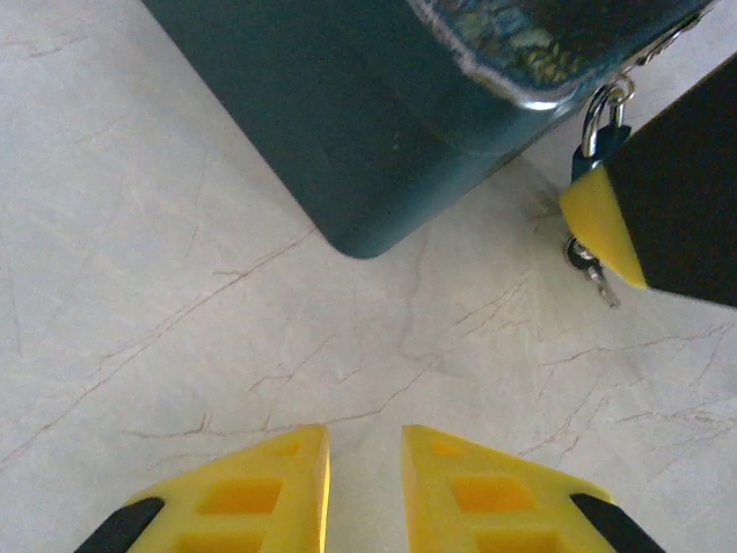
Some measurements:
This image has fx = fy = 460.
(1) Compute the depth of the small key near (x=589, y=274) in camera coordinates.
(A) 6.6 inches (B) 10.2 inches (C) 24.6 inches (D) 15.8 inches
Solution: (A)
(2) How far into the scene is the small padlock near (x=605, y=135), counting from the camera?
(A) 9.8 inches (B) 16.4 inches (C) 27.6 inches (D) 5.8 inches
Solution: (D)
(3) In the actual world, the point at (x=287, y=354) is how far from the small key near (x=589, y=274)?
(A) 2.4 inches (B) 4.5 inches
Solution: (B)
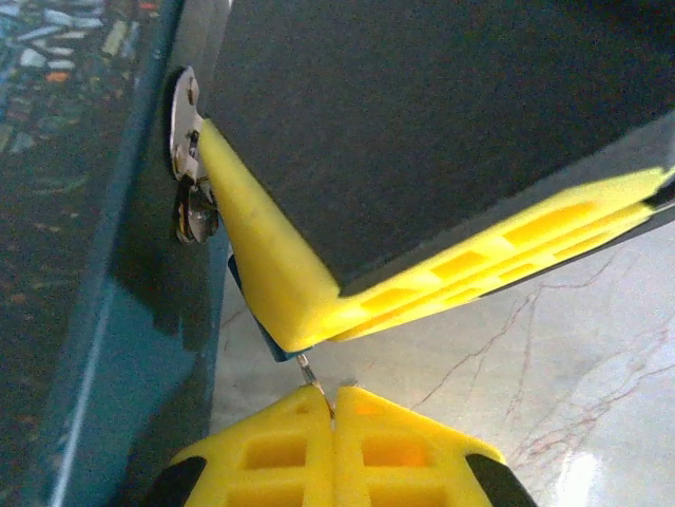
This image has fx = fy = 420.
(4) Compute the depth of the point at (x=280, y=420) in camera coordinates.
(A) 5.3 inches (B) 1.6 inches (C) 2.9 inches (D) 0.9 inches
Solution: (C)
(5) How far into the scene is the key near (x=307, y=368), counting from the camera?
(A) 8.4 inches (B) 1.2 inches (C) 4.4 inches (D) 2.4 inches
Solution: (C)
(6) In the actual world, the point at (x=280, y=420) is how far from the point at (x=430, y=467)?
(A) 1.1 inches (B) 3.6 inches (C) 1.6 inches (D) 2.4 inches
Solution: (A)
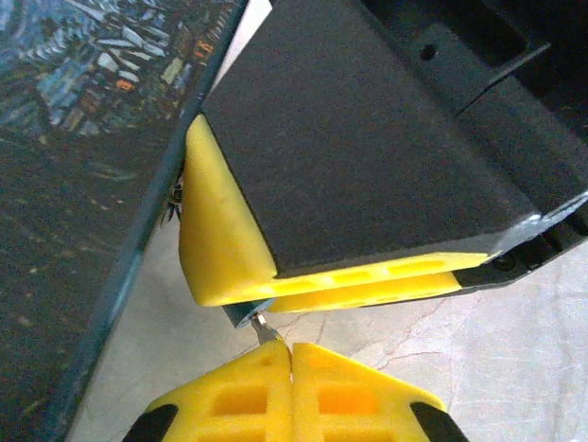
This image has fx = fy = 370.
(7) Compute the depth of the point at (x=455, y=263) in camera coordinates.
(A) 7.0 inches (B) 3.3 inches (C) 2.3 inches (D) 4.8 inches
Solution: (C)
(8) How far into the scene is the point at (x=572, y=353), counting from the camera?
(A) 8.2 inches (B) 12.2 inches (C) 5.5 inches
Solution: (A)
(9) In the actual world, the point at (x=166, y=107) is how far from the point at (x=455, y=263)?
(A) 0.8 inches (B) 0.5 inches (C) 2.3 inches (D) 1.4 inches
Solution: (C)
